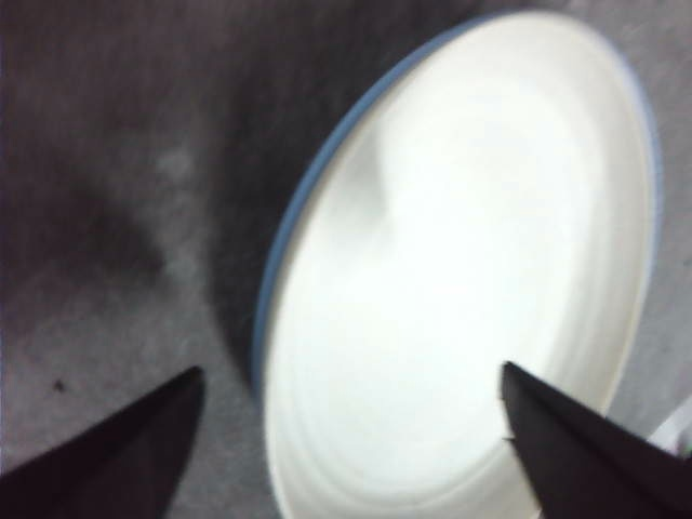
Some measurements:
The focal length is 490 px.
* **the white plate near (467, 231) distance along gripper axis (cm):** 8.0
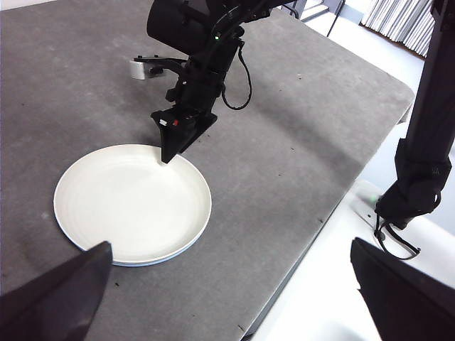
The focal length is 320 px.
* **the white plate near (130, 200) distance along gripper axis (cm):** 31.9
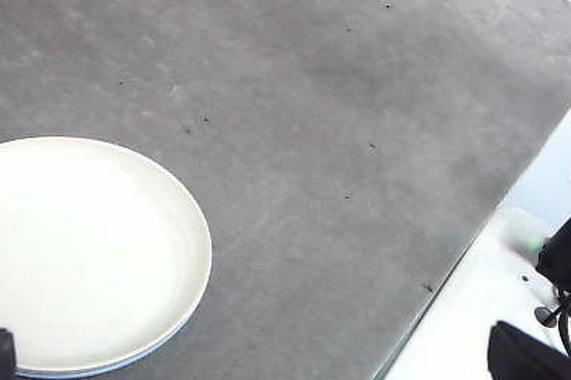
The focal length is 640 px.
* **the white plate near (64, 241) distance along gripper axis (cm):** 32.7
